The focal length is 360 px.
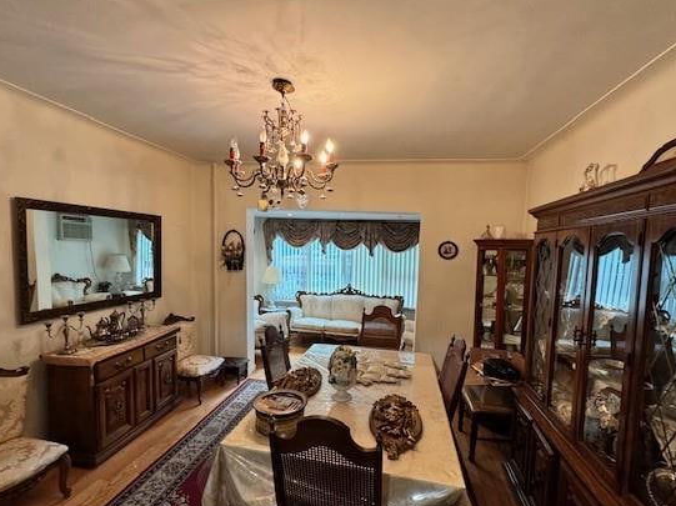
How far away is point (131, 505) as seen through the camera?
216 centimetres

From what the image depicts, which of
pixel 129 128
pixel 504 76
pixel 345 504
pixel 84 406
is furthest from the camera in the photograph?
pixel 129 128

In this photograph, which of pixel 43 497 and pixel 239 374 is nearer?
pixel 43 497

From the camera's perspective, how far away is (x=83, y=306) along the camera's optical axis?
288 centimetres

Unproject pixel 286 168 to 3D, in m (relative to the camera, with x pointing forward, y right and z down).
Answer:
(2.27, -0.32, -0.52)

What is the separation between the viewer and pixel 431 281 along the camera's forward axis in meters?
4.18

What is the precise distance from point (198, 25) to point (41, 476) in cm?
261

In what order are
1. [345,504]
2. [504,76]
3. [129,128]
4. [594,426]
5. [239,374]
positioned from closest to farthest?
[345,504] → [594,426] → [504,76] → [129,128] → [239,374]

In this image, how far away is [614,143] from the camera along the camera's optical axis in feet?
7.90

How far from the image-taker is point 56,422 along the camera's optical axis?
2.56 metres

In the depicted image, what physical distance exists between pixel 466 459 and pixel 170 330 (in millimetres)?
2864

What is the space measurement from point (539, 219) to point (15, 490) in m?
3.52

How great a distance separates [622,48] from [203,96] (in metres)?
2.33

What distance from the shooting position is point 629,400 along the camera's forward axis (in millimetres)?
1406

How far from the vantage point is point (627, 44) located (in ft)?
5.85

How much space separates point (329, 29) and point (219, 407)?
3400mm

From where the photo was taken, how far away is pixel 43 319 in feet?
8.42

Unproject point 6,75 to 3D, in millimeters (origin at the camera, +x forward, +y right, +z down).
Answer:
(2196, -2020, -1075)

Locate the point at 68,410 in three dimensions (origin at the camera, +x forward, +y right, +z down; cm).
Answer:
(254, -199, 116)

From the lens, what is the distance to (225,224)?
4.47m

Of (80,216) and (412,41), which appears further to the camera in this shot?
(80,216)

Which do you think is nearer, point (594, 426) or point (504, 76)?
point (594, 426)

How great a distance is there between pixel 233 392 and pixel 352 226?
3719mm
